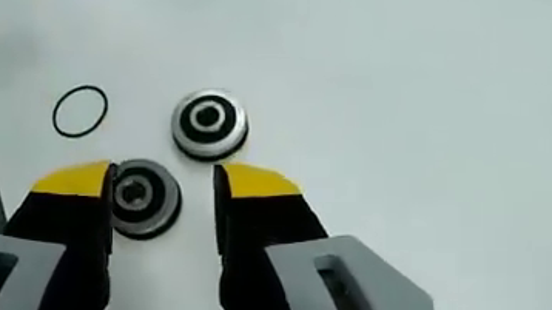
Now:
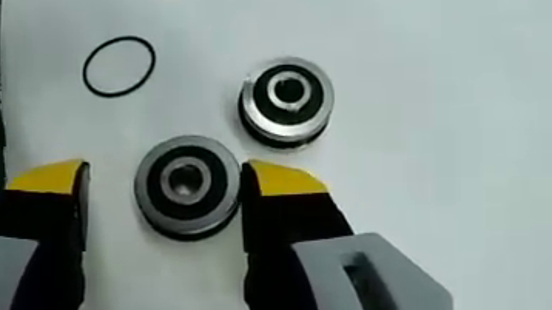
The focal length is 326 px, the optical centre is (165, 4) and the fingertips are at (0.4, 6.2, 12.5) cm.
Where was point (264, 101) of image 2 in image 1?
[188, 127]
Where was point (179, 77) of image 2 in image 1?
[129, 113]
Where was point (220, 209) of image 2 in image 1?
[161, 213]
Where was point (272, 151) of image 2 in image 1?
[203, 165]
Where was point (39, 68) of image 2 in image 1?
[16, 116]
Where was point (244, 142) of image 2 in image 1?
[181, 159]
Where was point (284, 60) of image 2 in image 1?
[202, 93]
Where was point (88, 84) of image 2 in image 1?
[58, 128]
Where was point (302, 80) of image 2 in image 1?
[218, 107]
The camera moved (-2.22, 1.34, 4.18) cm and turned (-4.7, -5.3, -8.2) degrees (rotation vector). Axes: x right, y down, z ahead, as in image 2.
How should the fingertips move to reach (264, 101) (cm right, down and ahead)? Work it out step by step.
Match in image 1: (188, 127)
Lens distortion: too large to triangulate
Estimated depth ≈ 13.2 cm
Right of the camera ≈ 4.3 cm
Down from the camera ≈ 4.1 cm
Offset = (right, down, depth) - fingertips = (4.3, 4.1, 13.2) - (0.4, 6.2, 12.5) = (3.9, -2.1, 0.7) cm
Between the fingers? no
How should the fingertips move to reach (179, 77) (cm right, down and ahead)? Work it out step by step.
Match in image 1: (129, 113)
Lens distortion: too large to triangulate
Estimated depth ≈ 17.2 cm
Right of the camera = (x - centre x) × depth / focal length = (179 - 165) × 17.2 / 326 = 0.7 cm
Down from the camera = (y - centre y) × depth / focal length = (77 - 4) × 17.2 / 326 = 3.9 cm
Offset = (right, down, depth) - fingertips = (0.7, 3.9, 17.2) - (0.4, 6.2, 12.5) = (0.3, -2.3, 4.7) cm
Between the fingers? no
